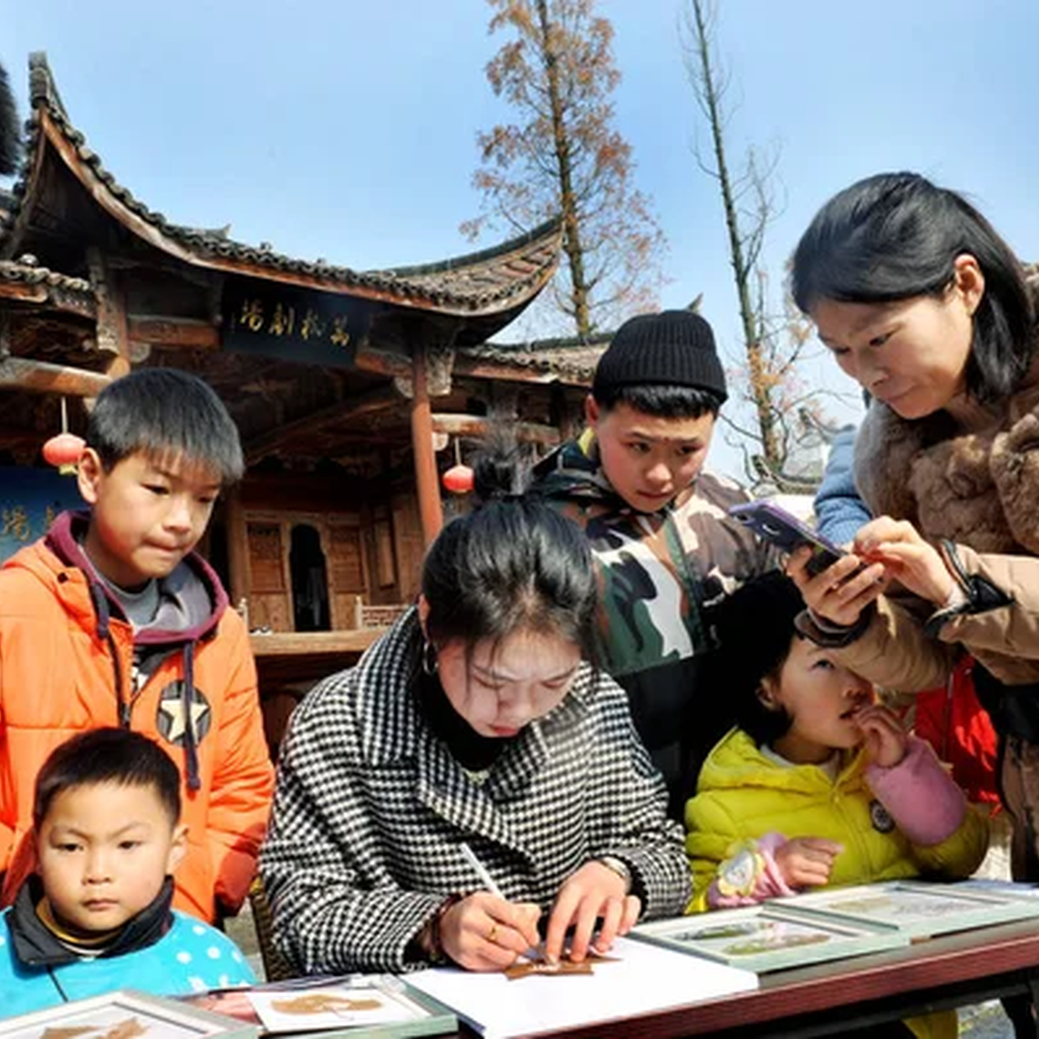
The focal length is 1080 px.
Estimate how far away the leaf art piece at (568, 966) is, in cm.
164.4
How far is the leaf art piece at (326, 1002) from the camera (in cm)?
150.3
